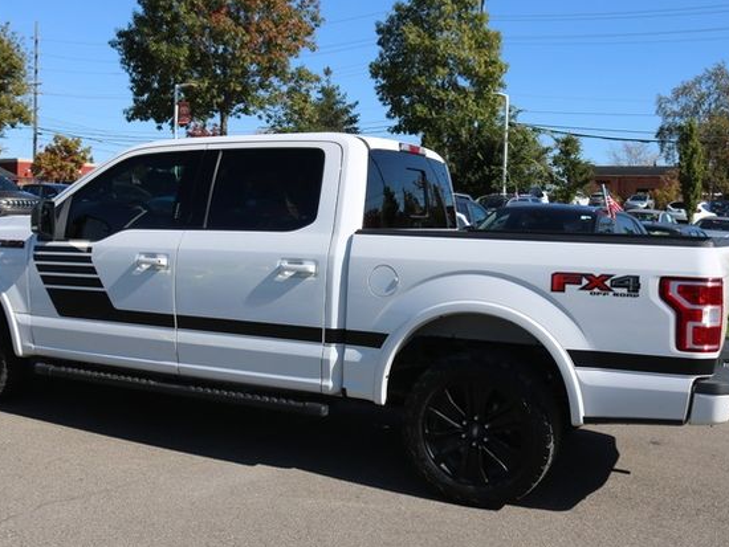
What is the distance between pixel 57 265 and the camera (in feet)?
17.8

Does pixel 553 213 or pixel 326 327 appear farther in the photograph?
pixel 553 213

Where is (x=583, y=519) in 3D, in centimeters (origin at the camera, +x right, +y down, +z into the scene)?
(114, 128, 425)

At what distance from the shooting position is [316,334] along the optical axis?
4615 millimetres

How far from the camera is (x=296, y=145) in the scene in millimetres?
4911

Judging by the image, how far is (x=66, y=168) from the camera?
5259cm

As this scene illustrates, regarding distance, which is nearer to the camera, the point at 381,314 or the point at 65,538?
the point at 65,538

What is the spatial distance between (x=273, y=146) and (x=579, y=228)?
7.38 meters

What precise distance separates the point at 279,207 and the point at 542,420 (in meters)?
1.95

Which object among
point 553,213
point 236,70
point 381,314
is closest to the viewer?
point 381,314

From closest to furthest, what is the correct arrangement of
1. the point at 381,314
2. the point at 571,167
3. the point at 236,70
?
the point at 381,314 < the point at 236,70 < the point at 571,167

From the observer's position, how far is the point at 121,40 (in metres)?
32.7

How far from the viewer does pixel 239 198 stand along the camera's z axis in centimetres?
499

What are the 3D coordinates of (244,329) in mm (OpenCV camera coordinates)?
(-715, 332, 4797)

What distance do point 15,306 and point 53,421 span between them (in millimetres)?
860

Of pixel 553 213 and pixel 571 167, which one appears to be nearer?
pixel 553 213

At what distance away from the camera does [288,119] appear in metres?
33.6

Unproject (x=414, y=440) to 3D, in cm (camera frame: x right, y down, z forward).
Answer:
(27, 92, 447)

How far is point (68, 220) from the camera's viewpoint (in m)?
5.43

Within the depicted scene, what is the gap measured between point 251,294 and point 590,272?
1.93 m

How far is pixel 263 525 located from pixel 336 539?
0.39m

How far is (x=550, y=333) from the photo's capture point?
13.6 ft

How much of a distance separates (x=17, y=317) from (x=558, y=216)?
26.2ft
